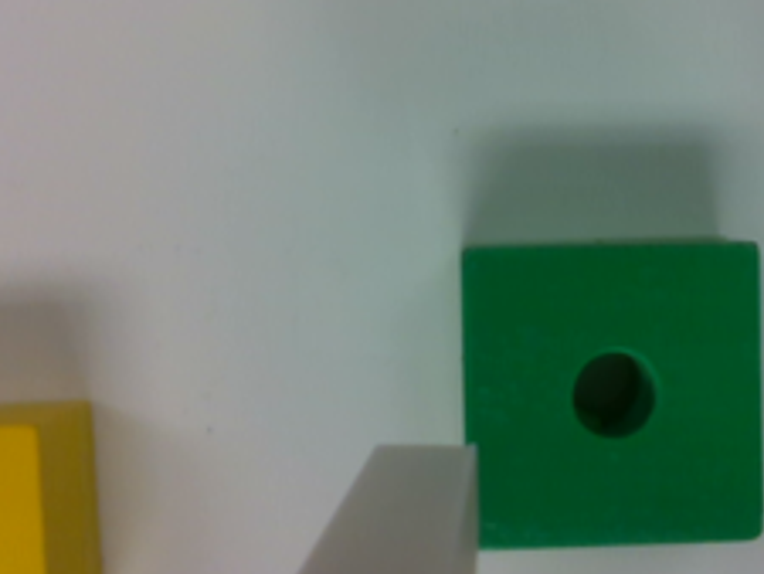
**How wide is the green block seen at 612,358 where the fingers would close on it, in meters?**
Maybe 0.055 meters.

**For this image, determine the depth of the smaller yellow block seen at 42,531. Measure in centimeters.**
19.4 centimeters or so.

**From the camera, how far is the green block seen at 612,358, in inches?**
I'd estimate 8.0 inches.

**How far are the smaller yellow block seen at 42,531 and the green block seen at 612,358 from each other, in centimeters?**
Looks like 11.1 centimeters.

